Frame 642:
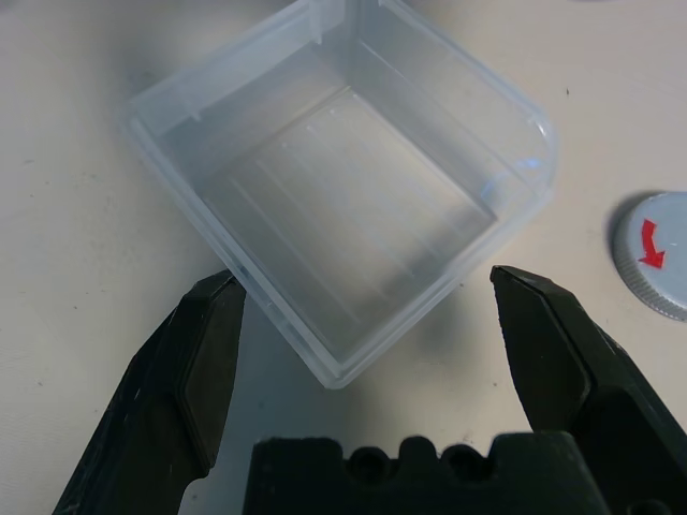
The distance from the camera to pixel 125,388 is 8.0 centimeters.
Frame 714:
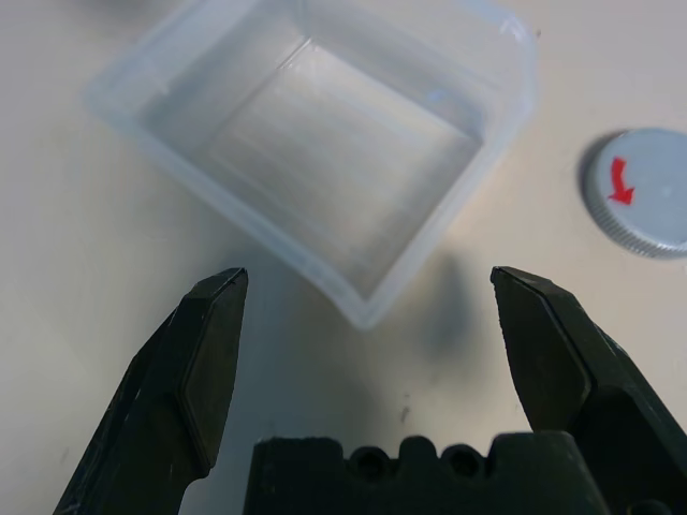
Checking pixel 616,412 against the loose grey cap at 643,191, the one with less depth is pixel 616,412.
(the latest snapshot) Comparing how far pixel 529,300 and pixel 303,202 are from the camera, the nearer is pixel 529,300.
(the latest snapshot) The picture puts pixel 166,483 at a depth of 7.9 centimeters.
